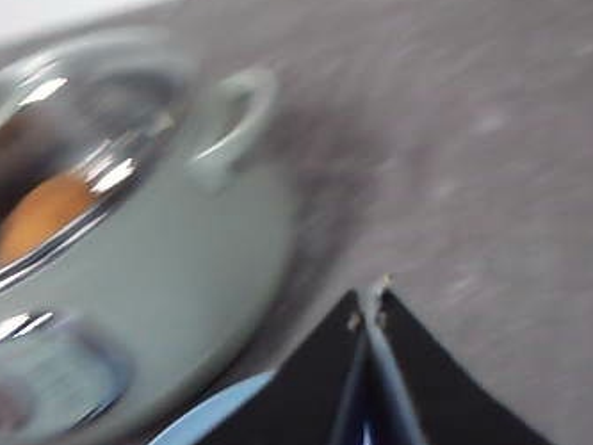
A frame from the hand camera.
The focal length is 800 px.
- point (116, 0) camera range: 0.956 m
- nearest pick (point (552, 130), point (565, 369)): Point (565, 369)
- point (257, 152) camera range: 0.461 m
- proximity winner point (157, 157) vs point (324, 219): Point (157, 157)
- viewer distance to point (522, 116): 0.497 m
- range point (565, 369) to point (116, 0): 0.755 m
